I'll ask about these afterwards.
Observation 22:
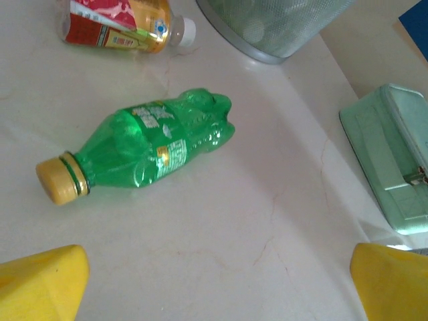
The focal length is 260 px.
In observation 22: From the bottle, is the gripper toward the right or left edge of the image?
right
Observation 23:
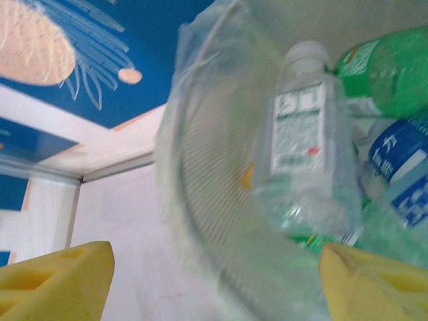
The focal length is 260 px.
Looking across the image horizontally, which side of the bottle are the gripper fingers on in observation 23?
left
